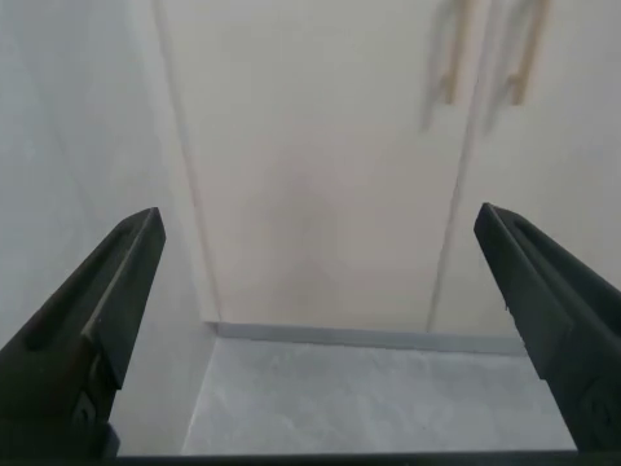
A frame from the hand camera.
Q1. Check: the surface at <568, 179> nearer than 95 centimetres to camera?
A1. yes

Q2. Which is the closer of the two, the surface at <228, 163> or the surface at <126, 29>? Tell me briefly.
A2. The surface at <126, 29>, I think.

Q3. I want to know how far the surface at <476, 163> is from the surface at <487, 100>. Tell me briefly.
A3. Estimated: 9.0 centimetres.

